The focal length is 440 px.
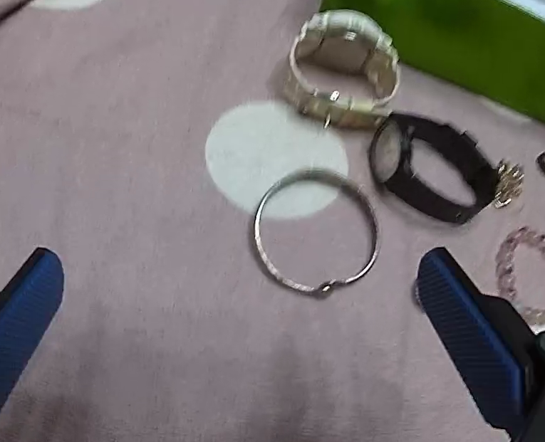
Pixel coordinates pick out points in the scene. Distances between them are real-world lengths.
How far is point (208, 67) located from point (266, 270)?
0.122 metres

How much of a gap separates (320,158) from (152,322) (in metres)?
0.116

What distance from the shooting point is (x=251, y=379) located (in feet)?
0.556

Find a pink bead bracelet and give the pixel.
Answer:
(510, 252)

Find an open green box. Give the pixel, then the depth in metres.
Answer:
(489, 17), 0.217 metres

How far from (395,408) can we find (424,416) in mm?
16

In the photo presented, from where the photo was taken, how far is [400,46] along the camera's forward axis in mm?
256

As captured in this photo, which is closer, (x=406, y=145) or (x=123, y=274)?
(x=123, y=274)

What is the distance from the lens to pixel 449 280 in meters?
0.099

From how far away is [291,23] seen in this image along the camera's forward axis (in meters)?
0.266

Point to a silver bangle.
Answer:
[325,287]

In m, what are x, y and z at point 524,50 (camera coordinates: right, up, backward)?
(0.162, 0.097, -0.228)

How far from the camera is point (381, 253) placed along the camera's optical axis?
0.206m

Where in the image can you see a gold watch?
(346, 70)

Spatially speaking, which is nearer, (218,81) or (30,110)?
(30,110)

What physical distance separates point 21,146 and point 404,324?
0.662 feet

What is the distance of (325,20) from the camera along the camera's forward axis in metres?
0.220

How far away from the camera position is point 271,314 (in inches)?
7.22

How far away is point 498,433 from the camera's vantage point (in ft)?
0.571

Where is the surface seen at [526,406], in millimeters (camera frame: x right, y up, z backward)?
(46, -37, -66)

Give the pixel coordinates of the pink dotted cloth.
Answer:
(97, 138)

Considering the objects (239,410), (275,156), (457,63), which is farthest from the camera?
(457,63)

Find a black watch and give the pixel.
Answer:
(432,174)
